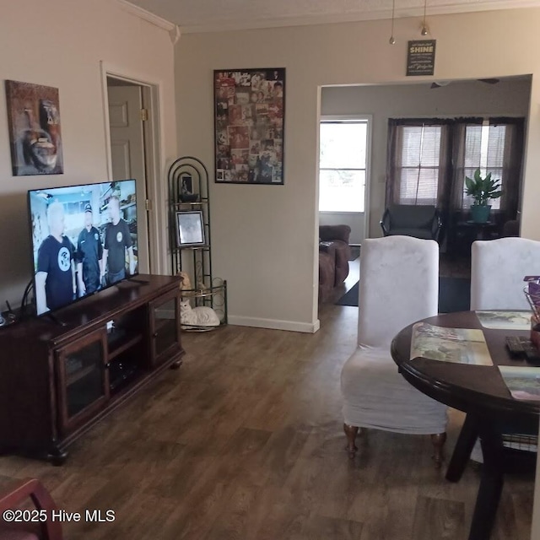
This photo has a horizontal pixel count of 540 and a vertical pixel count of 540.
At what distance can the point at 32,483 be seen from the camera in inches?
66.5

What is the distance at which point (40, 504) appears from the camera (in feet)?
5.57

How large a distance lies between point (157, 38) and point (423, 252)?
110 inches

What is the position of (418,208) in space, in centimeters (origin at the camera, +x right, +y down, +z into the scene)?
(213, -88, 845)

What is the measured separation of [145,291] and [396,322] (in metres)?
1.50

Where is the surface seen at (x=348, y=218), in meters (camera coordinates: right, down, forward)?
(1.22, -0.81, 9.20)

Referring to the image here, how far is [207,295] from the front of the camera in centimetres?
496

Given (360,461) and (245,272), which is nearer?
(360,461)

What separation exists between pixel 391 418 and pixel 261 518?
0.78m

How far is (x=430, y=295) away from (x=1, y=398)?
2171 millimetres

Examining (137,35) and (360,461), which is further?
(137,35)

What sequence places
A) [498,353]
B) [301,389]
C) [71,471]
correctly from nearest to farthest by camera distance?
1. [498,353]
2. [71,471]
3. [301,389]

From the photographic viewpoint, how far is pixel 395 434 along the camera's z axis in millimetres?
3084

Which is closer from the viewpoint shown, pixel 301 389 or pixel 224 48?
pixel 301 389

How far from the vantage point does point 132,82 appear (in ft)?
14.1

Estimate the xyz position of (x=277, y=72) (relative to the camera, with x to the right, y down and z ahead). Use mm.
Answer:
(55, -1521, 4543)

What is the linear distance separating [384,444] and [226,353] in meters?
1.66

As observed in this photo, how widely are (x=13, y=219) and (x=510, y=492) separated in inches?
109

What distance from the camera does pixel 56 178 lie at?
3.44 metres

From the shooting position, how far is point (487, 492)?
2227 millimetres

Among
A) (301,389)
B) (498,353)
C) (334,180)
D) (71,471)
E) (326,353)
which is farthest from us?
(334,180)

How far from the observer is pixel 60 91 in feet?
11.2

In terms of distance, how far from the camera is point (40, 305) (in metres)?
2.85
